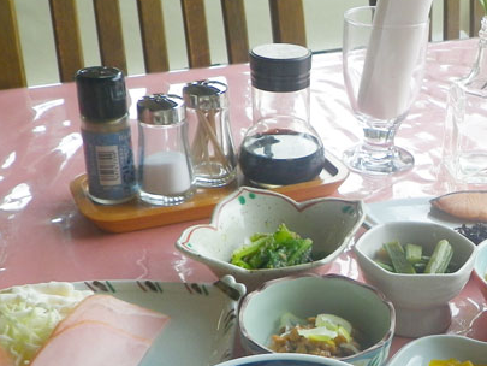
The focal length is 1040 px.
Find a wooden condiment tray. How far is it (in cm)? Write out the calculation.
Position in the image: (196, 202)
Edge pixels: (83, 214), (345, 178)
Size in the image = √((345 − 83)² + (214 − 178)²) = 264 px
Real size ≈ 17.1 cm
Depth = focal length × real size ÷ size in the image = 1040 × 17.1 ÷ 264 = 67.4 cm
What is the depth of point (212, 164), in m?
0.71
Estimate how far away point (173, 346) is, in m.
0.54
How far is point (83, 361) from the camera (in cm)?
50.1
